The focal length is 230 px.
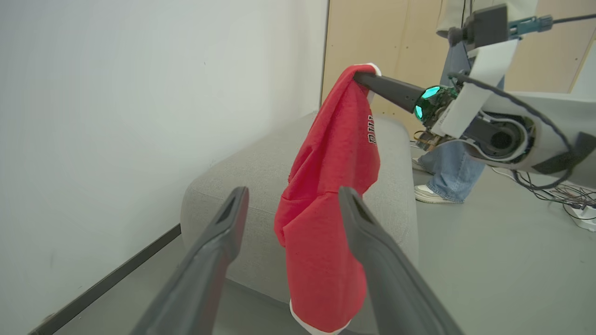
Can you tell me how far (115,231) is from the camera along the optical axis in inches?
25.66

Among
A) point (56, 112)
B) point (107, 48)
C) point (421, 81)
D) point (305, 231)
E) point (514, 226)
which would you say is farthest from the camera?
point (421, 81)

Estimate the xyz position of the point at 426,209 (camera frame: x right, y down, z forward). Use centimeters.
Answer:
(59.6, 21.3, 104.6)

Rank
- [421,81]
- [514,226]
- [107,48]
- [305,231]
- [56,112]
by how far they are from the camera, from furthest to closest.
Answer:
[421,81] > [514,226] > [107,48] > [56,112] > [305,231]

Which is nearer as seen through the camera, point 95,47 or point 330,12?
point 95,47

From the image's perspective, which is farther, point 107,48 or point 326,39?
point 326,39

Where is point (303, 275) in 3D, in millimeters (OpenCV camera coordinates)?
(7, 119, 241)

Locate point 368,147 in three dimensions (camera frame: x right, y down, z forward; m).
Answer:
(0.076, -0.017, 0.243)

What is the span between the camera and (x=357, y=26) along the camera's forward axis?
1.69 metres

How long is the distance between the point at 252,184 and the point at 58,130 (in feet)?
1.48

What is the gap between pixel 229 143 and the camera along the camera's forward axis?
1.04 metres

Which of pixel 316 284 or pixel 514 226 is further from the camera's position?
pixel 514 226

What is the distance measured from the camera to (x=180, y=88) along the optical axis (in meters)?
0.75

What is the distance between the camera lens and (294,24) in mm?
1336

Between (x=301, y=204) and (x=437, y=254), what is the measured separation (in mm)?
798

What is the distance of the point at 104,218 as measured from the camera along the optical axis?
2.027 feet

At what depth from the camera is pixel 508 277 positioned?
2.356 ft

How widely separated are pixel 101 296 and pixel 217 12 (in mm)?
992

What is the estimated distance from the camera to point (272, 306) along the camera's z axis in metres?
0.63

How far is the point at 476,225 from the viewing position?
955 mm

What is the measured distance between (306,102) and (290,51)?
1.503 feet

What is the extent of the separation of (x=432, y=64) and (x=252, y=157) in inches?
64.84

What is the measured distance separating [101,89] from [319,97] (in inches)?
65.15
